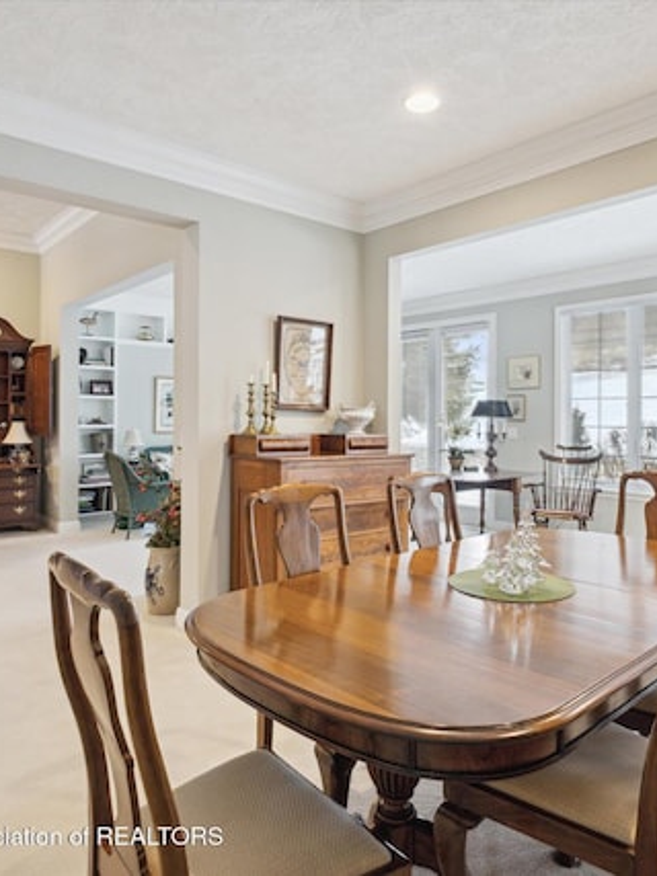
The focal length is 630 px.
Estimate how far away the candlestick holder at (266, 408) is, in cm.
382.4
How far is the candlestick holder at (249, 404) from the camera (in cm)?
377.9
